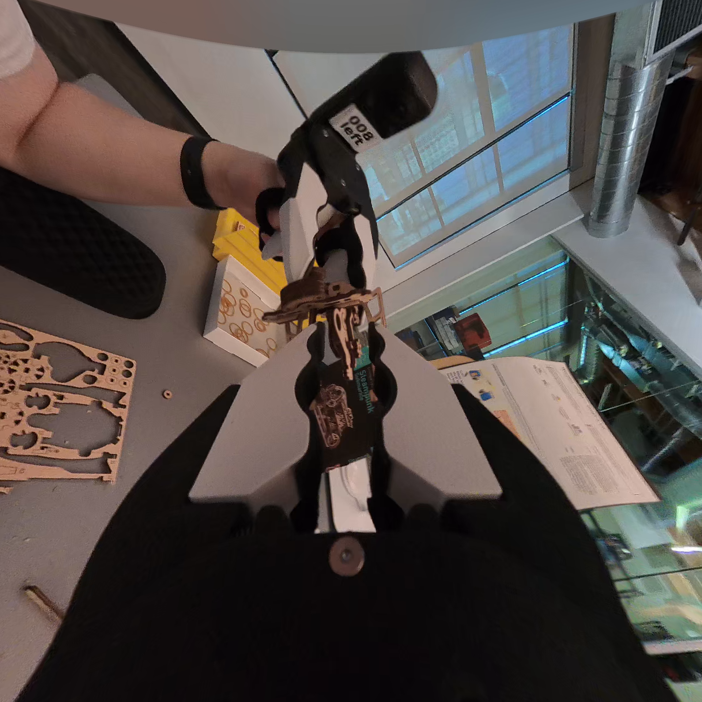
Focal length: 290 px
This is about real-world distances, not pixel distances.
distance between pixel (416,499) and pixel (637,540) = 6.804 m
point-to-point distance pixel (485,108)–pixel (444,216) = 0.960 m
pixel (596,485) distance to camera = 0.455 m
pixel (107,99)-pixel (416,499) closer to camera = Pixel (416,499)
farthest of pixel (444,216) and pixel (485,108) = Pixel (444,216)
distance between pixel (596,485) and pixel (107,99) = 0.997 m
viewer distance to pixel (347,495) = 0.596 m
range to pixel (637,540) = 4.476 m
